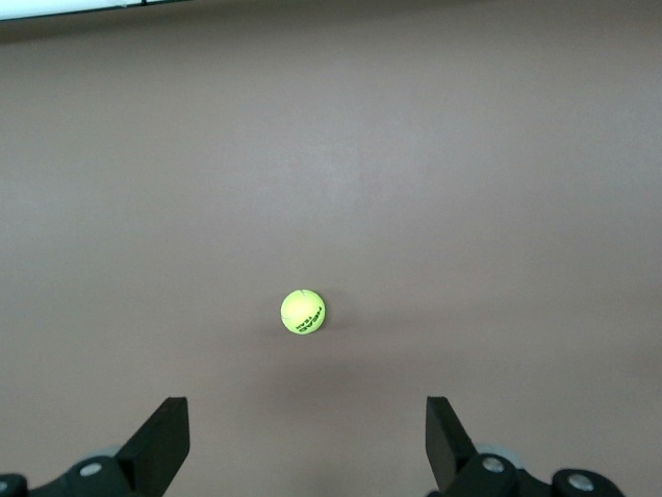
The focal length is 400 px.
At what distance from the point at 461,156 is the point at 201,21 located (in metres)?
0.43

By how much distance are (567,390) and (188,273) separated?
0.60 metres

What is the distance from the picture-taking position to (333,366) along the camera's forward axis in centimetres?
61.5

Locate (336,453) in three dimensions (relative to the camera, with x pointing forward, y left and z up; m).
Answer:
(0.625, -0.009, -0.321)

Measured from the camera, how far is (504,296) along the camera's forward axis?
1.952 ft

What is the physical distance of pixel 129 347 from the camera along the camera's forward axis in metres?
0.63

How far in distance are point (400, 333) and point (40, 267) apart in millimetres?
565

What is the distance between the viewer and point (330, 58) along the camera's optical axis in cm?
58.5

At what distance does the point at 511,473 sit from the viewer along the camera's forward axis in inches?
3.95

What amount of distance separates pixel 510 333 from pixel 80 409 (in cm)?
68.2

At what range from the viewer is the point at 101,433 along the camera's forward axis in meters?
0.64

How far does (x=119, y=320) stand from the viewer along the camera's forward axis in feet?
2.05

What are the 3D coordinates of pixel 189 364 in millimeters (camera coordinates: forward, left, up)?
(625, 219, -180)

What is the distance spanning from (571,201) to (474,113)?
193 millimetres

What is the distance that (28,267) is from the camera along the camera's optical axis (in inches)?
24.56

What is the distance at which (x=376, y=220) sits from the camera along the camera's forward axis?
1.955 feet

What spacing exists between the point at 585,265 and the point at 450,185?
23.2 cm

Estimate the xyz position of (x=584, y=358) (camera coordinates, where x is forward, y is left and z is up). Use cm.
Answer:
(59.6, -38.1, -16.6)
